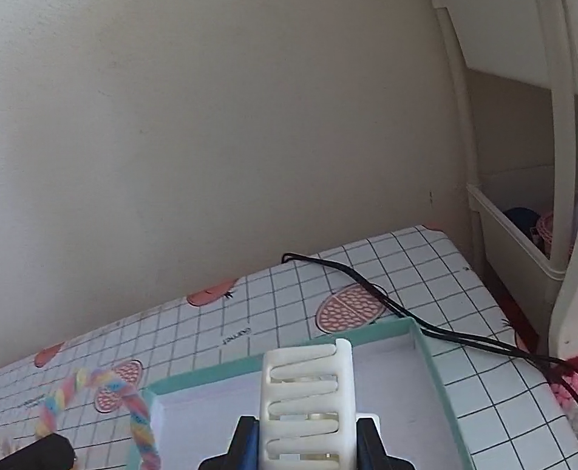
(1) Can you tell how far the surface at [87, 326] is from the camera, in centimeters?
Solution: 55.5 cm.
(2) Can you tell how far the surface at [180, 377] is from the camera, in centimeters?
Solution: 28.4 cm.
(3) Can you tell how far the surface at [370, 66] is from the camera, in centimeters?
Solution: 40.2 cm.
